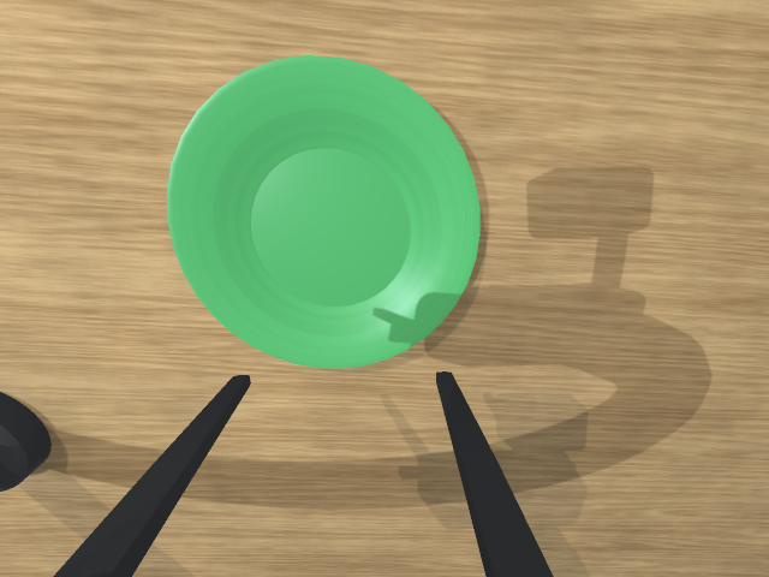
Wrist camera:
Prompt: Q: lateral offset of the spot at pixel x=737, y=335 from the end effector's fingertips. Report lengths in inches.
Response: right 11 inches

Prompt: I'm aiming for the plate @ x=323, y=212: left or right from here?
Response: left

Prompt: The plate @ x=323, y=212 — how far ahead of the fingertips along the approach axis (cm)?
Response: 9 centimeters

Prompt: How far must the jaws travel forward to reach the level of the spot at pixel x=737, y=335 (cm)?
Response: 10 centimeters

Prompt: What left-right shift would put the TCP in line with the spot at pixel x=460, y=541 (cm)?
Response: right 9 centimeters

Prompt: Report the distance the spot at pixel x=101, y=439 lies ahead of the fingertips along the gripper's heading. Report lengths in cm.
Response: 9 centimeters

